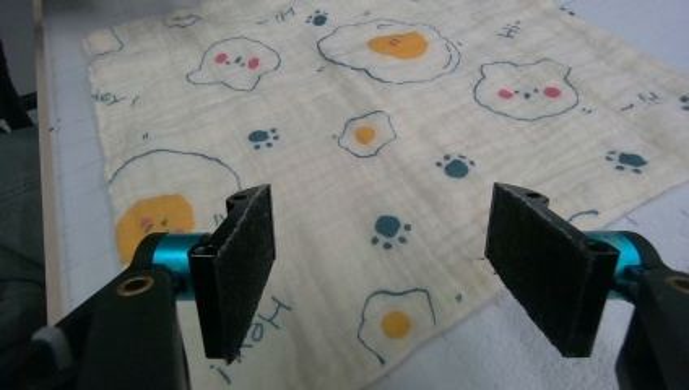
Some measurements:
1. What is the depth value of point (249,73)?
218 millimetres
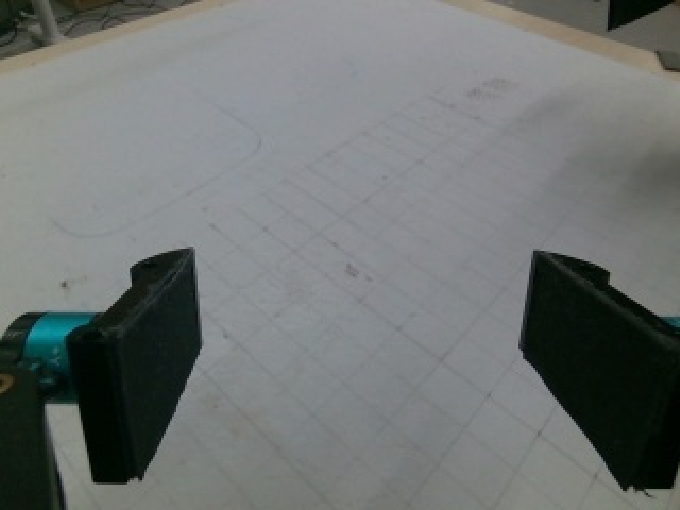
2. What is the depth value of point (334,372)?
204 millimetres
